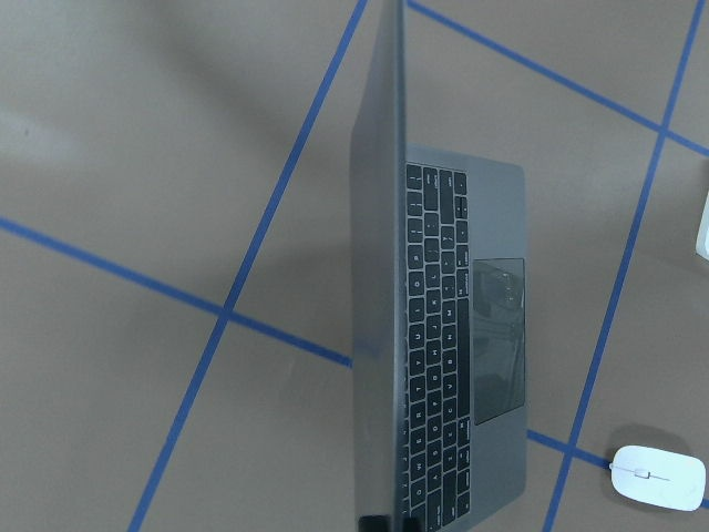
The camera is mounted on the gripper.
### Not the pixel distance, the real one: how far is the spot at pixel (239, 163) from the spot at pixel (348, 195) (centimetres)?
11.9 cm

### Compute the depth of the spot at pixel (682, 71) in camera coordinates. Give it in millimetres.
647 mm

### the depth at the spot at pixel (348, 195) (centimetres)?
55.1 cm

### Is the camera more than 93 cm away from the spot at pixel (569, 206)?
no

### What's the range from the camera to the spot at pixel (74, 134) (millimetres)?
516 mm

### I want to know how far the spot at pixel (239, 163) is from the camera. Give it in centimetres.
53.8 cm

